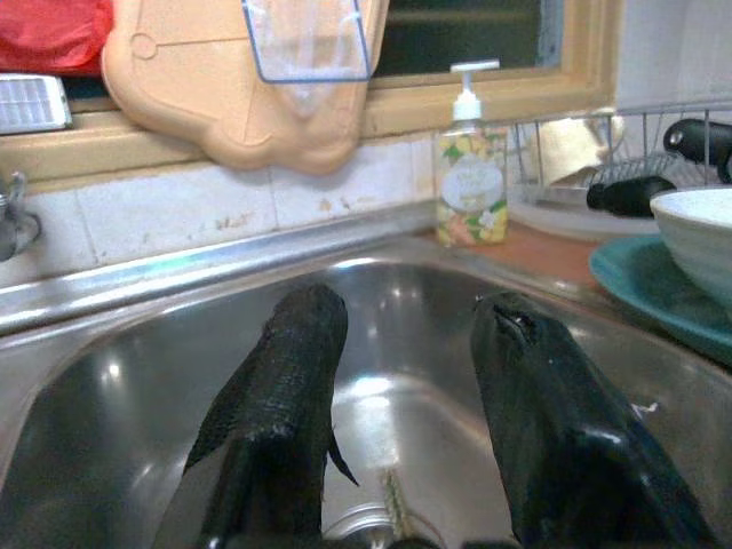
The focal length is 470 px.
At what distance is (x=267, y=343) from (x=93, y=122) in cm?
49.4

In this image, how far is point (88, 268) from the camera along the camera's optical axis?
456mm

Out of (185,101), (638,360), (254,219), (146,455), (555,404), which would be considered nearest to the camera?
(555,404)

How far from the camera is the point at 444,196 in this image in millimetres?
492

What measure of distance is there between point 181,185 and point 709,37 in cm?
85.8

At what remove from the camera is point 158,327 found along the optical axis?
400mm

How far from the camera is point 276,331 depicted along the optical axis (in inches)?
3.07

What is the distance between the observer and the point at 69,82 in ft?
1.509

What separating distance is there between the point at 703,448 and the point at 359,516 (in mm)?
256

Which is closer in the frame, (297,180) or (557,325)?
(557,325)

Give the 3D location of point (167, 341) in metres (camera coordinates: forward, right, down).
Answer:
(0.404, -0.177, 0.057)

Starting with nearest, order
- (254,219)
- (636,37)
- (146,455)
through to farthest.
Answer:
(146,455)
(254,219)
(636,37)

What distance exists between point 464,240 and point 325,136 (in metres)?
0.192

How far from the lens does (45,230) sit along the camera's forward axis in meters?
0.433

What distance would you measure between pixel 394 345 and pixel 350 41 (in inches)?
12.64

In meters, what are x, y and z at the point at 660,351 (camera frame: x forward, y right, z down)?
(0.267, 0.168, 0.043)

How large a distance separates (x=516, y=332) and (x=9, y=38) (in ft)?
1.731

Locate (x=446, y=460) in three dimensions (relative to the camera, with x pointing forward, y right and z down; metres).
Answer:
(0.424, 0.069, 0.168)

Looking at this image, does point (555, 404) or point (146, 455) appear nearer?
point (555, 404)

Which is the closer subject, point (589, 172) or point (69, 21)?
point (69, 21)

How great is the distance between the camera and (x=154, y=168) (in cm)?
46.9

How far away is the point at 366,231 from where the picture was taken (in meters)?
0.544

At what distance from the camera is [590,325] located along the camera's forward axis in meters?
0.320
